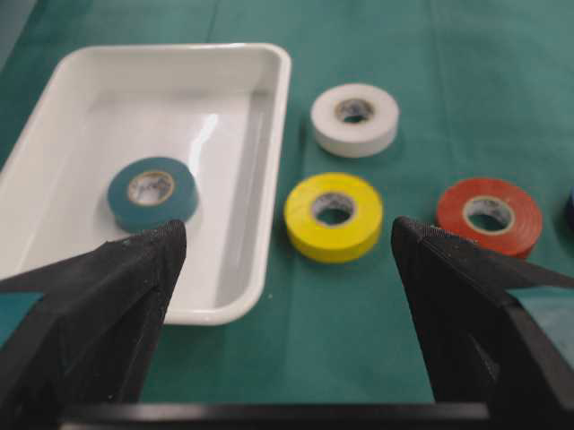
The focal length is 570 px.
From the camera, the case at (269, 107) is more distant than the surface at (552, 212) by 76 mm.
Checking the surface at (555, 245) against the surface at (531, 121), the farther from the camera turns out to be the surface at (531, 121).
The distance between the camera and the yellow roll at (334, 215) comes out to 455 mm.
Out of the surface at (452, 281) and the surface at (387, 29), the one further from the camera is the surface at (387, 29).
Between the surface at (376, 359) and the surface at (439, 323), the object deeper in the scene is the surface at (376, 359).
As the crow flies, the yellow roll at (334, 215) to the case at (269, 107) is 126 mm.
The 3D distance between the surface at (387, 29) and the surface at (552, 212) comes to 271 mm.
